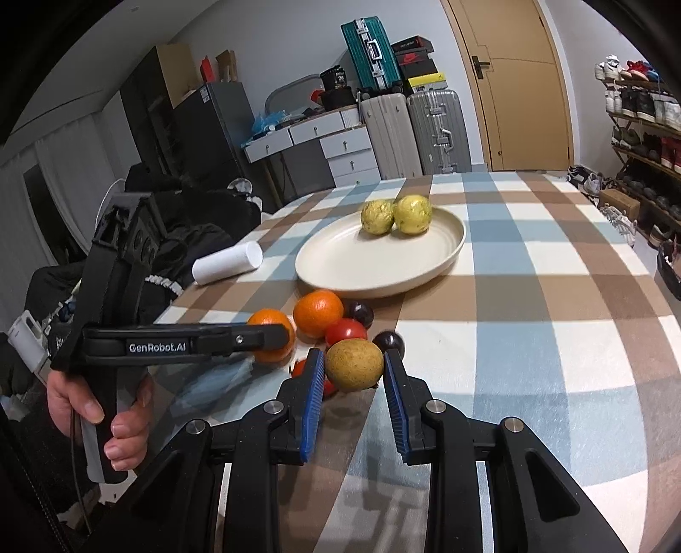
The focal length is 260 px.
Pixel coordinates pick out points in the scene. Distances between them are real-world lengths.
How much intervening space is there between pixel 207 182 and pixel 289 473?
2532 mm

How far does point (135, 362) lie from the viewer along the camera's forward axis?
100 mm

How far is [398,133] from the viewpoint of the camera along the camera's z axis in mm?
1496

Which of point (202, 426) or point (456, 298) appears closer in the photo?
point (202, 426)

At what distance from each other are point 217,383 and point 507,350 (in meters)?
0.248

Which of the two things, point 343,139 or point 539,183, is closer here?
point 539,183

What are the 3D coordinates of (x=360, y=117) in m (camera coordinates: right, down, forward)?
(0.050, -1.233, 1.516)

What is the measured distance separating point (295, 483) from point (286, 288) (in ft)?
0.750

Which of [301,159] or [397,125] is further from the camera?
[301,159]

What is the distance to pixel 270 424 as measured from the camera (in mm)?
66

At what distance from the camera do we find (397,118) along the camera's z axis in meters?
1.421

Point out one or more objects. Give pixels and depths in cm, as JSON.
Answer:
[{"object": "small brown round fruit", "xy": [353, 366], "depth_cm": 10.8}, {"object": "paper towel roll", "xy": [228, 262], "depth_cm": 37.1}]

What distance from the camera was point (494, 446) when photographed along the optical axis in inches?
2.37

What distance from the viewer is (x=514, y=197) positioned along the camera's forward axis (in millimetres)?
357

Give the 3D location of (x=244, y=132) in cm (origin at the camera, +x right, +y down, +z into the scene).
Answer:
(-96.3, -143.9, 185.1)

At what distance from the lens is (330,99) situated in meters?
1.473

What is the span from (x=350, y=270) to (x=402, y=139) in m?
1.621

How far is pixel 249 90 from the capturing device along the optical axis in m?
1.784
